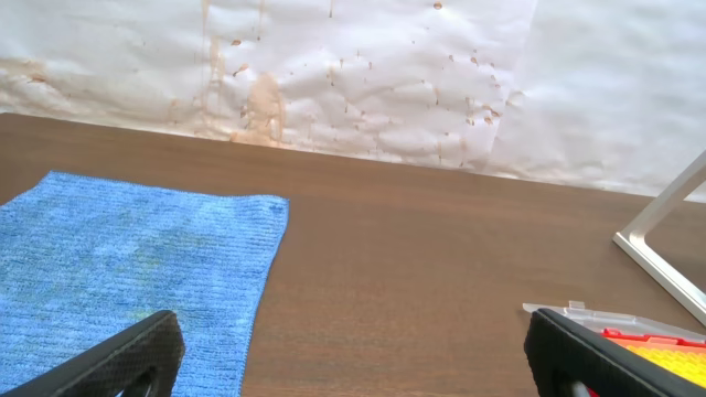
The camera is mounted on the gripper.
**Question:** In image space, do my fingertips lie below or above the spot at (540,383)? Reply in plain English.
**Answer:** In the image, the fingertips are above the spot at (540,383).

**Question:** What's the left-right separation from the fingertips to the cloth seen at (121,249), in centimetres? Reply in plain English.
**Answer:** For the cloth: 23.2 centimetres left.

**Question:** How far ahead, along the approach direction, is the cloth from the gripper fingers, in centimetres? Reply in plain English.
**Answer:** 20.2 centimetres more.

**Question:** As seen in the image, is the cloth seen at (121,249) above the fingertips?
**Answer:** Yes.

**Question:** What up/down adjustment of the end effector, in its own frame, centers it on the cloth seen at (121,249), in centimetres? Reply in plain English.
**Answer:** You'd move 12.3 centimetres down.

